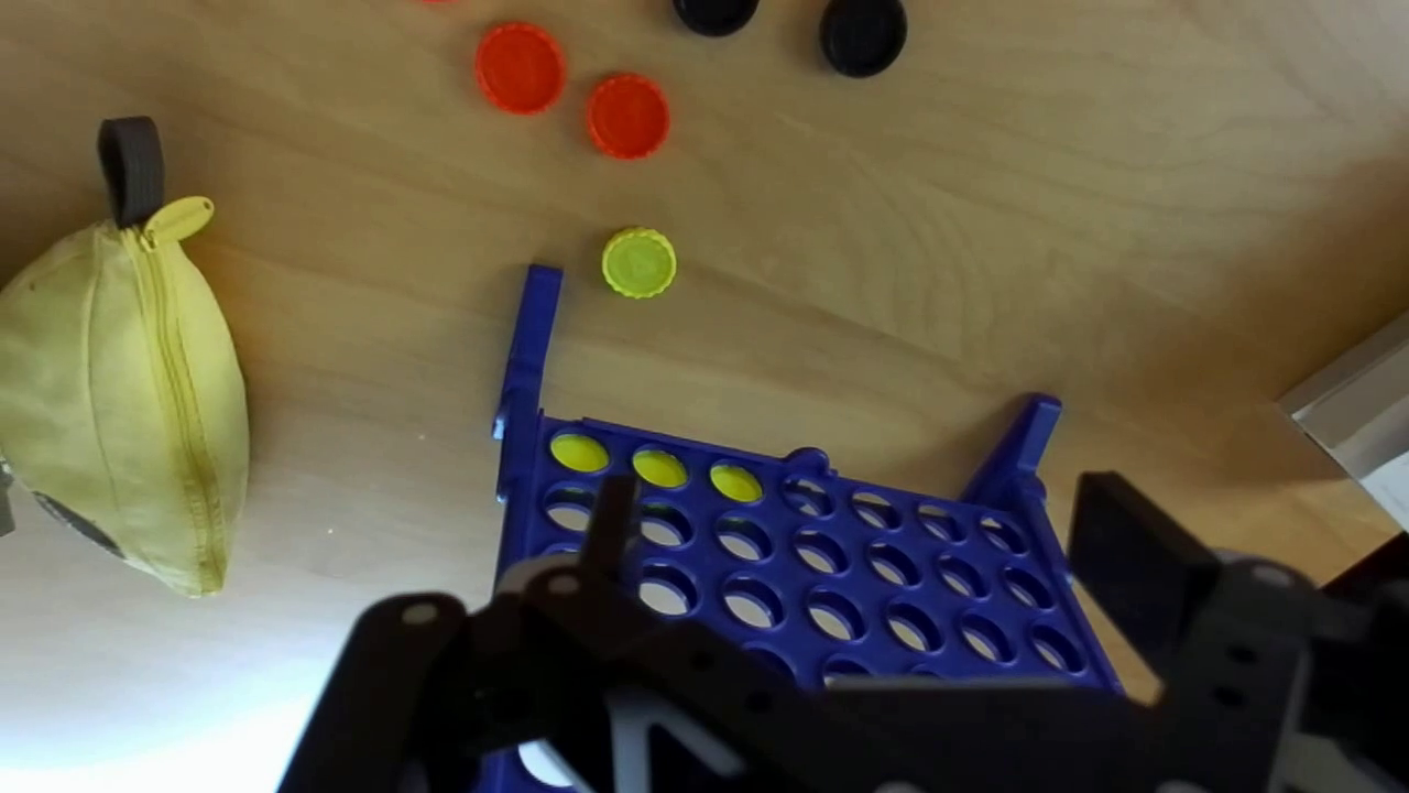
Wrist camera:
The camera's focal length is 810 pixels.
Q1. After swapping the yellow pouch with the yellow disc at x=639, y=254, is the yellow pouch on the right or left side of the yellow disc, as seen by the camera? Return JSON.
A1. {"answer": "right"}

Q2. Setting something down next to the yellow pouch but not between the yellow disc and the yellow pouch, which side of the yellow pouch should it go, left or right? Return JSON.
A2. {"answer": "left"}

